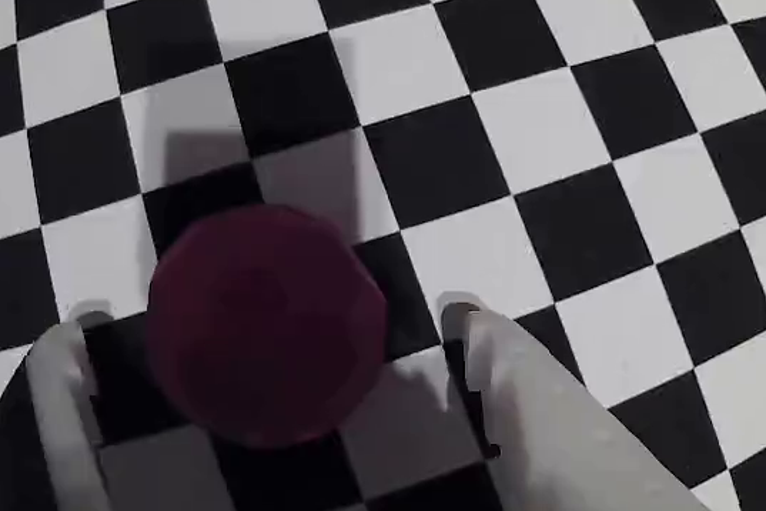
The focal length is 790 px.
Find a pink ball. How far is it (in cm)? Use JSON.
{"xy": [268, 321], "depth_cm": 9.4}
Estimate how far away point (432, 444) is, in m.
0.120
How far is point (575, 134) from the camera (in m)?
0.139
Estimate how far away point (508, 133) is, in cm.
13.8
